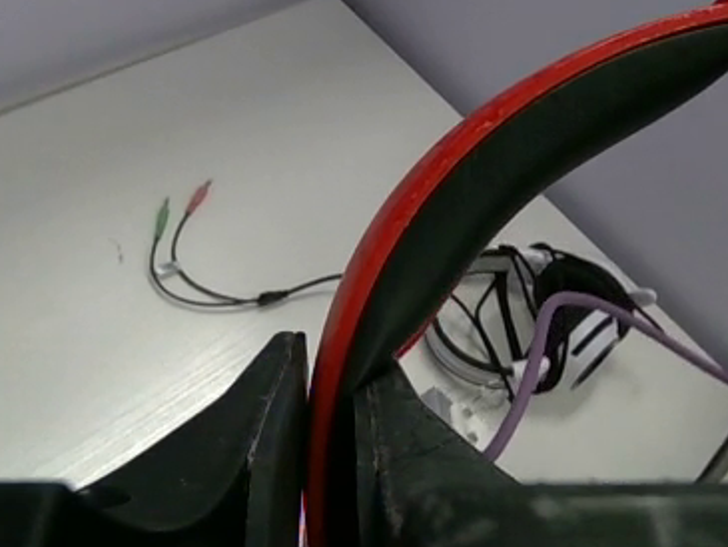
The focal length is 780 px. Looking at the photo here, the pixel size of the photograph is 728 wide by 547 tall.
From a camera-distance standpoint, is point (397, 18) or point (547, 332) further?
point (397, 18)

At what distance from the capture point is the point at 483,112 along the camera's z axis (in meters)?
0.12

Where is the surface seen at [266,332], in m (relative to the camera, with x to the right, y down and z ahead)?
(-0.088, 0.052, 0.702)

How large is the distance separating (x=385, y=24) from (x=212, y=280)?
1.521 feet

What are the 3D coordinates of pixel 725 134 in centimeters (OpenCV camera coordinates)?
(35.4, -13.6, 76.0)

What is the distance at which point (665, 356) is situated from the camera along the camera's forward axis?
84.5 centimetres

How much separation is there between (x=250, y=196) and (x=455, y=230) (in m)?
0.67

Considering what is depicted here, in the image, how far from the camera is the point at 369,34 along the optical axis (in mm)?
973

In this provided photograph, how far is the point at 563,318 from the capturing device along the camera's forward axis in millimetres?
713

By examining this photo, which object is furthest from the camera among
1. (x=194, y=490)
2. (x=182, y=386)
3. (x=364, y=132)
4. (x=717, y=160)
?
(x=364, y=132)

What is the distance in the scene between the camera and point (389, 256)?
118 millimetres

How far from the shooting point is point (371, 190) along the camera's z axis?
83.4cm

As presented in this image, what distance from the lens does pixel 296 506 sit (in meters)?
0.11

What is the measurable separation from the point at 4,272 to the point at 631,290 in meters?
0.63

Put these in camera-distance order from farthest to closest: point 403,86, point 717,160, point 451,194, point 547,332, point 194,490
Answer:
point 403,86 → point 717,160 → point 547,332 → point 451,194 → point 194,490

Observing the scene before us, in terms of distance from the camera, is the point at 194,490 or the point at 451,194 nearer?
the point at 194,490

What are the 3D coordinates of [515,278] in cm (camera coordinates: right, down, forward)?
(15.9, 0.5, 81.8)

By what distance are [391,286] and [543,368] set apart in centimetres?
62.2

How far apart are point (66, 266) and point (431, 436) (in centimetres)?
63.9

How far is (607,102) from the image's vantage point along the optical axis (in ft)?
0.40

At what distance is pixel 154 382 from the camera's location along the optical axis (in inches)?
25.35

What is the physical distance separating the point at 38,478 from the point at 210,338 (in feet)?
0.58

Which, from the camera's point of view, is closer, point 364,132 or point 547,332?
point 547,332
